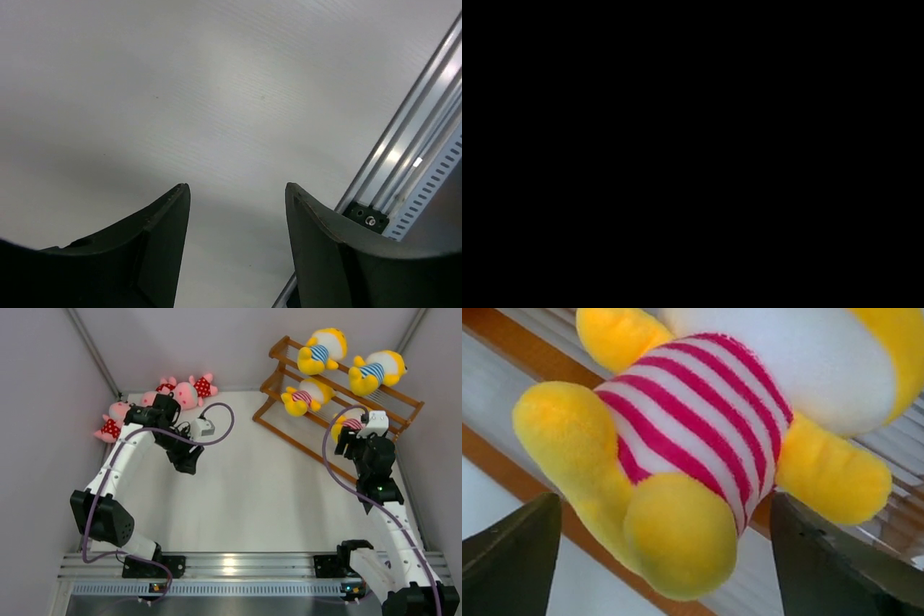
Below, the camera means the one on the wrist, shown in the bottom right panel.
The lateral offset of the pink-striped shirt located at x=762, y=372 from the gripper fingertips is 35 millimetres to the right.
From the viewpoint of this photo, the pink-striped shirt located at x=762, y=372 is 172 millimetres away.
